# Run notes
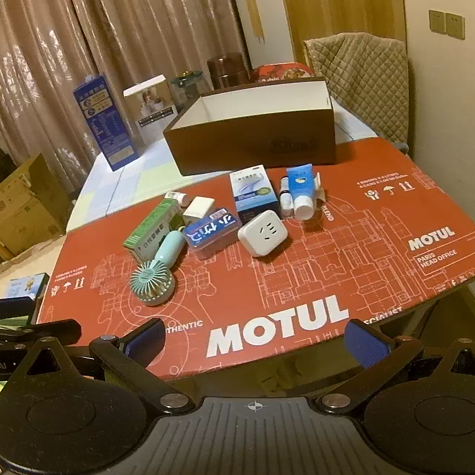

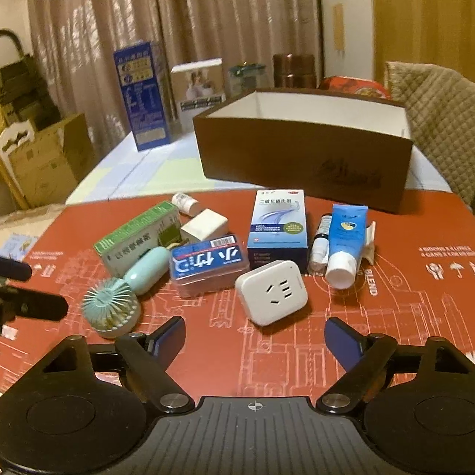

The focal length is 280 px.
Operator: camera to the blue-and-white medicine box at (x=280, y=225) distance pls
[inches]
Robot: 12 in
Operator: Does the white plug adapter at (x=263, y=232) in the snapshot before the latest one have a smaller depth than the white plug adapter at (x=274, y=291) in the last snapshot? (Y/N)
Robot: N
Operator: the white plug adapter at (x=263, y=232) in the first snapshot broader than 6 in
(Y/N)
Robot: N
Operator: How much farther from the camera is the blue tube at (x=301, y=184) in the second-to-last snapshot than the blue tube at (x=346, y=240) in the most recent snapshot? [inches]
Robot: 6 in
